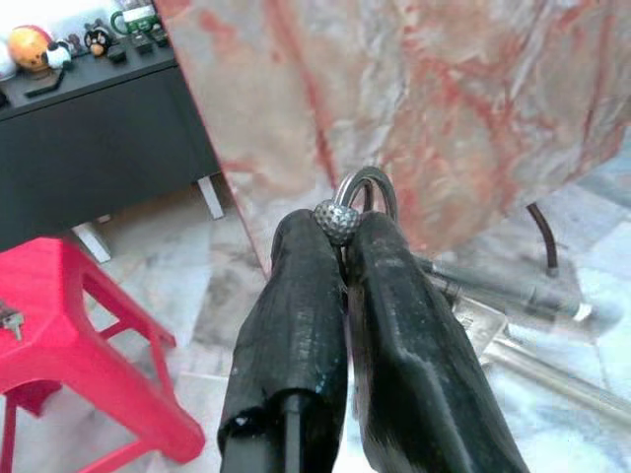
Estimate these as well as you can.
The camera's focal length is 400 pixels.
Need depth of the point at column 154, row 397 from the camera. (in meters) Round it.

0.74 m

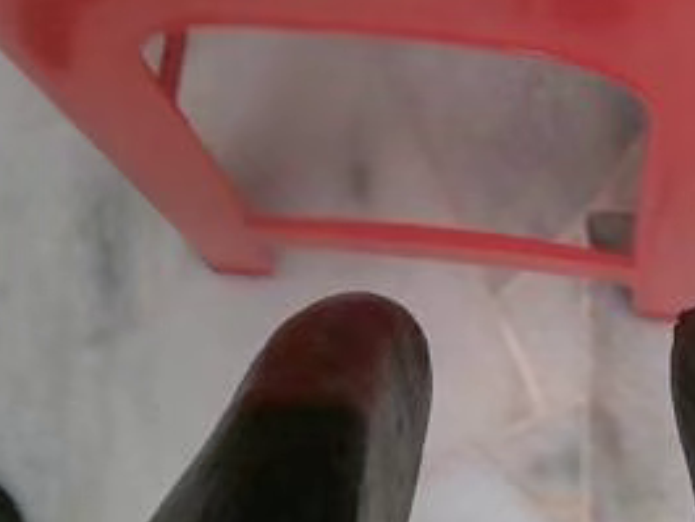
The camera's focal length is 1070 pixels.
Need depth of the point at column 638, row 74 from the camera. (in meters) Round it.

0.27 m

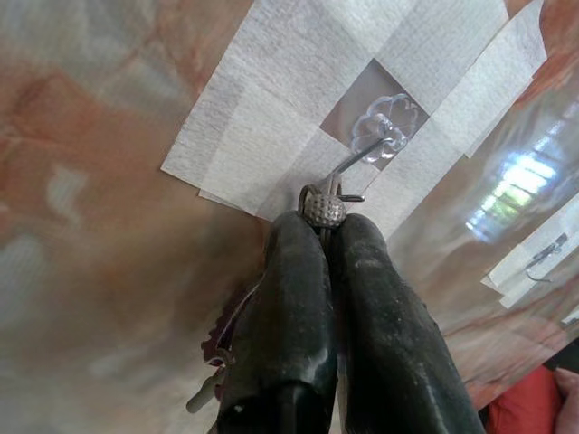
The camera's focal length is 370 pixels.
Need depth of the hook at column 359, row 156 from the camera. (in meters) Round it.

0.11 m

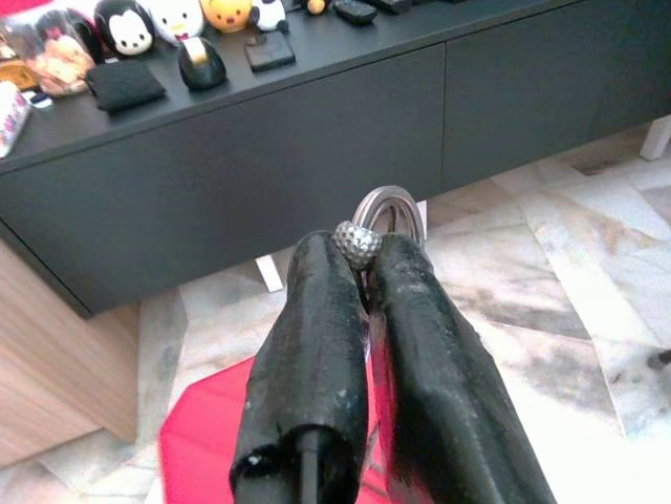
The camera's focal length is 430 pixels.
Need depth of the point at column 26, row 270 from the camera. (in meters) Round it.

0.72 m

